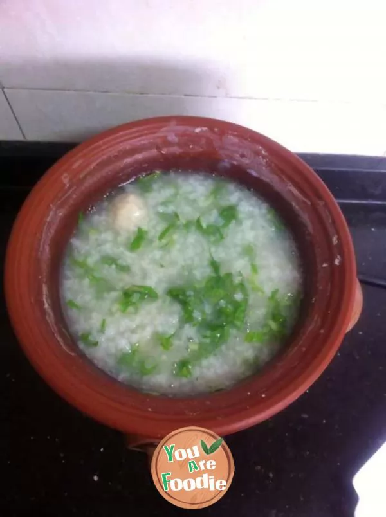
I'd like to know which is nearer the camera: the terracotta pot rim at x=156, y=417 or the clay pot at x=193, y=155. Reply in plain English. Looks like the terracotta pot rim.
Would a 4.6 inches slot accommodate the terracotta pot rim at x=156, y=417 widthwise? no
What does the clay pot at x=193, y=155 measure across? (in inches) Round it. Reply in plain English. Somewhere near 10 inches.
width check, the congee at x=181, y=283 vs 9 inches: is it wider no
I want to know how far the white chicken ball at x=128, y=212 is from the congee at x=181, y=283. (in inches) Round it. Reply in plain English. 3 inches
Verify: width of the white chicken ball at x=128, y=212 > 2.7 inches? no
